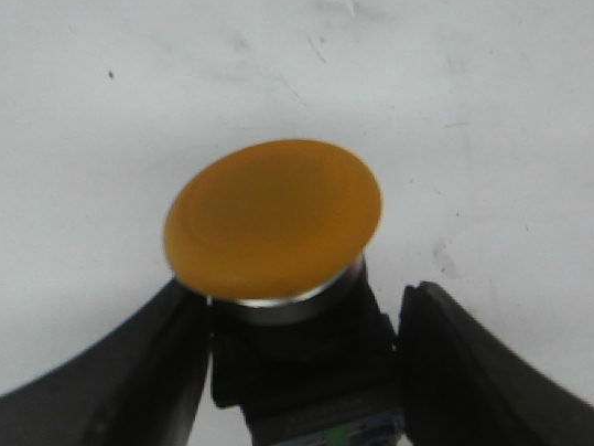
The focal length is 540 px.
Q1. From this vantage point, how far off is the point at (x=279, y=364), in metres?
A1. 0.108 m

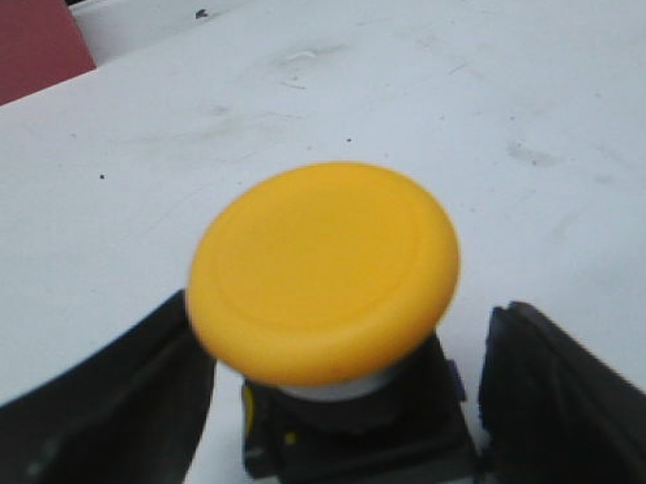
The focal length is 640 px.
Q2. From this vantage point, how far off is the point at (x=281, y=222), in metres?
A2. 0.087 m

